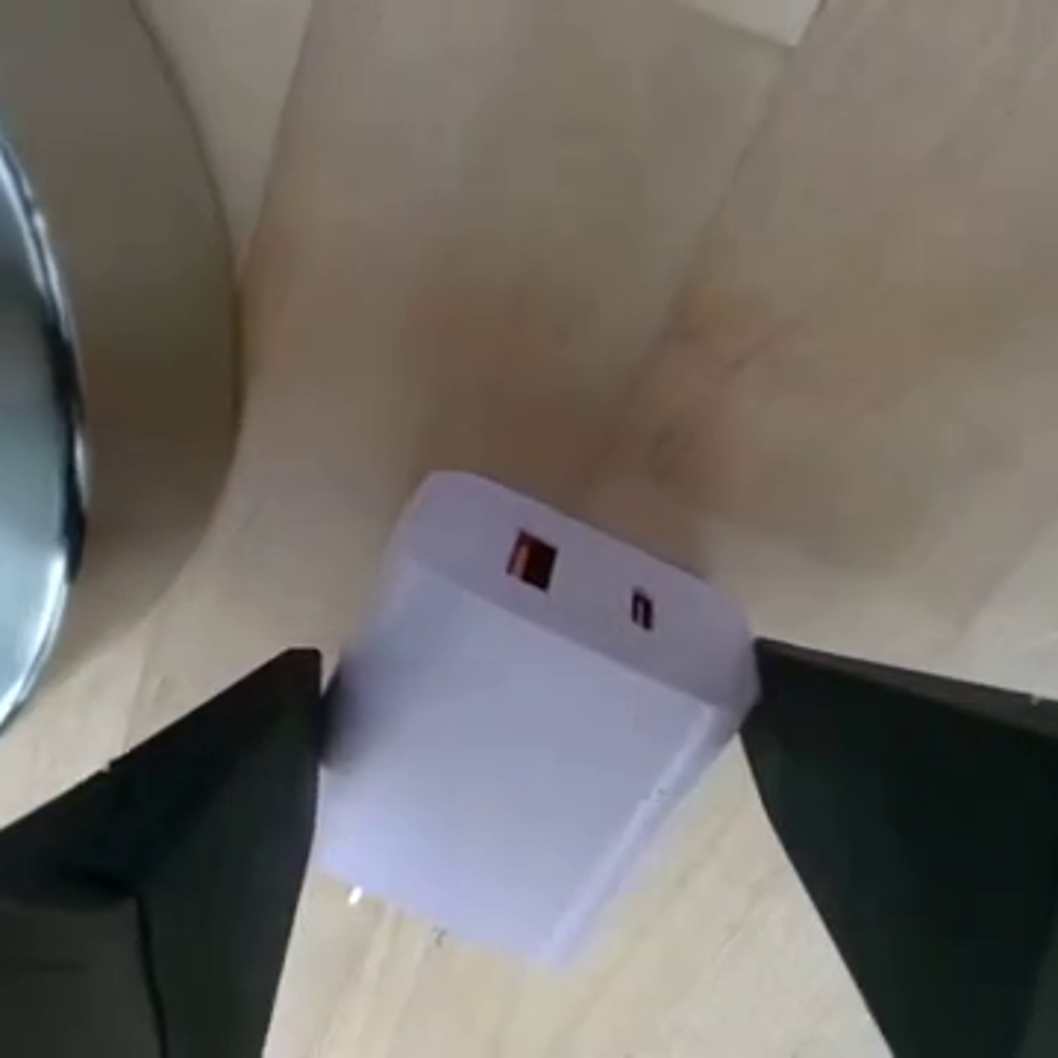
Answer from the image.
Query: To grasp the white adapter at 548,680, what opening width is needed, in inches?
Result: 1.5 inches or so.
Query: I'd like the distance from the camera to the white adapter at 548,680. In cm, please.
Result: That's 9.7 centimeters.
